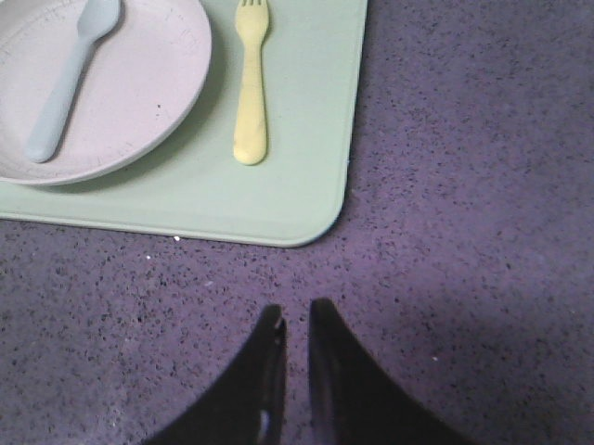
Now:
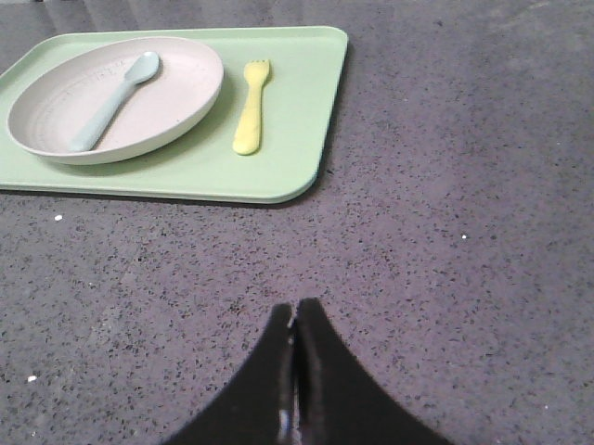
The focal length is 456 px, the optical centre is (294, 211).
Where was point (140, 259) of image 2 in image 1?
[140, 319]
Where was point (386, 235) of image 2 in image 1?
[426, 292]
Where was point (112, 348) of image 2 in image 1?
[126, 441]
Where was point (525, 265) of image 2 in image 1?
[585, 341]
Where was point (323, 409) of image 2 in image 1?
on the gripper
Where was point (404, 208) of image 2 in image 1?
[447, 252]
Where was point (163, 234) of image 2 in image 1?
[163, 282]
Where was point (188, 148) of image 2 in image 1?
[178, 148]
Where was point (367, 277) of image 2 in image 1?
[406, 353]
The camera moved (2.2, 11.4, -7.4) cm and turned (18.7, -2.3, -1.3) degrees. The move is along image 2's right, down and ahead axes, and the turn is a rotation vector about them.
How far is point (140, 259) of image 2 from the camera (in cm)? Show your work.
In image 1: (140, 319)
Lens distortion: small
Without the rotation = (140, 319) rotated by (-18.7, 2.3, 1.3) degrees = (135, 489)
Disparity in y = 489 - 259 = 230 px
Pixels from centre = 489 - 211 = 278 px
Depth = (focal length * move down - pixels from centre * move ahead) / disparity = (456 * 11.4 - 278 * (-7.4)) / 230 = (5198.4 - (-2057.2)) / 230 = 7255.6 / 230 = 31.5 cm
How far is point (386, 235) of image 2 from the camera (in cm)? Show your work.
In image 1: (426, 292)
Lens distortion: small
Without the rotation = (426, 292) rotated by (-18.7, 2.3, 1.3) degrees = (460, 468)
Disparity in y = 468 - 235 = 233 px
Pixels from centre = 468 - 211 = 257 px
Depth = (focal length * move down - pixels from centre * move ahead) / disparity = (456 * 11.4 - 257 * (-7.4)) / 233 = (5198.4 - (-1901.8)) / 233 = 7100.2 / 233 = 30.5 cm
